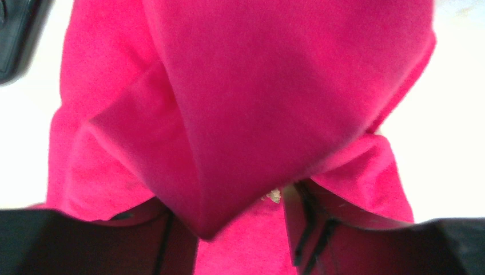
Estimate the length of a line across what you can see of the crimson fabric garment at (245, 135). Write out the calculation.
True size ≈ 19.9 cm
Edge pixels: (51, 135), (377, 135)
Size in the image = 377 − 51 = 326 px
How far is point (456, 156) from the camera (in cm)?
13.0
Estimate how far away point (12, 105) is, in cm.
18.4
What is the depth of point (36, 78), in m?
0.170
